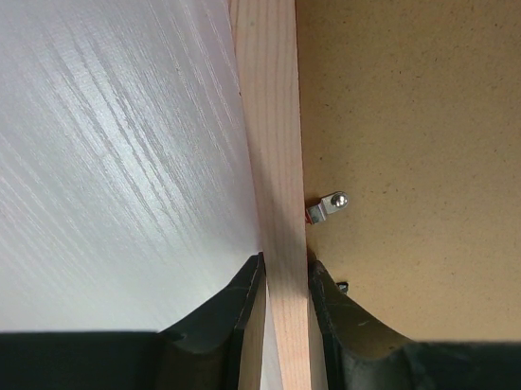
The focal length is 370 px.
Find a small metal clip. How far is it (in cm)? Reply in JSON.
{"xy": [332, 203], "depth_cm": 13.4}
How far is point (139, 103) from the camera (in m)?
0.109
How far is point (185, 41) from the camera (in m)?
0.100
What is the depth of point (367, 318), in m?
0.087
